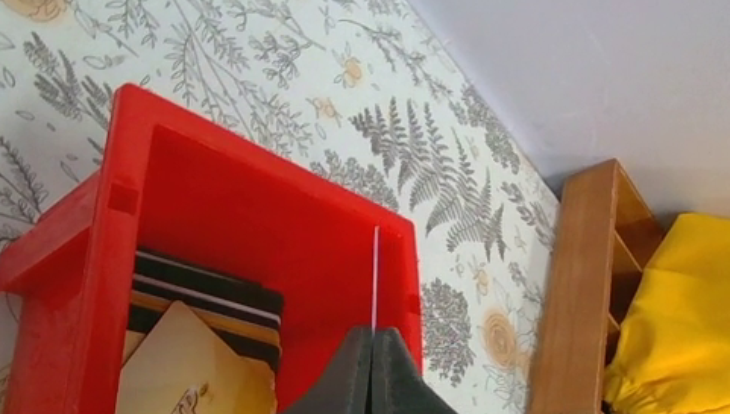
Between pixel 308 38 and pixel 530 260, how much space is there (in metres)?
0.23

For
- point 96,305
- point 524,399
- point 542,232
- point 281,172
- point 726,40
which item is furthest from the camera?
point 542,232

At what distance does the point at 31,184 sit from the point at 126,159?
8.2cm

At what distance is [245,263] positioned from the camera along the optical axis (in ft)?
0.81

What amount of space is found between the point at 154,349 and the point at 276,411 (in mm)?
56

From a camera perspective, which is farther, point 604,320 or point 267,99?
point 604,320

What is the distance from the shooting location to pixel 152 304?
0.22 metres

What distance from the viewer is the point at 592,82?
1.649ft

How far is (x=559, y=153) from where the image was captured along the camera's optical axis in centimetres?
55.9

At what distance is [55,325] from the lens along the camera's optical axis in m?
0.17

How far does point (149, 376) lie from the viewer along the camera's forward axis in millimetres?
209

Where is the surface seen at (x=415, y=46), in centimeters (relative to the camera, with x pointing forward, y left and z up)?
(46.1, -3.5, 11.0)

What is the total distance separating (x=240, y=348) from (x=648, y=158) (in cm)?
41.7

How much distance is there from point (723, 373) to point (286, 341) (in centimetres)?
29.7

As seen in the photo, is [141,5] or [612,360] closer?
[141,5]

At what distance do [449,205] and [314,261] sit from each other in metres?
0.19

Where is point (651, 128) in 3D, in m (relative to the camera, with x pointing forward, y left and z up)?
(0.514, -0.227, 0.062)

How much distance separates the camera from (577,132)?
0.54m

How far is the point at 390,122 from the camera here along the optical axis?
40.5cm

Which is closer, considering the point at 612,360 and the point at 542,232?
the point at 612,360

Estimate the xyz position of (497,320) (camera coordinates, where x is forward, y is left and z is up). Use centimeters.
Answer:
(42.0, -8.7, -7.5)

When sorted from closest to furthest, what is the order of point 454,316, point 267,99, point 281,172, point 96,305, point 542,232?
point 96,305 → point 281,172 → point 267,99 → point 454,316 → point 542,232

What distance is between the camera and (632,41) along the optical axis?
470 millimetres
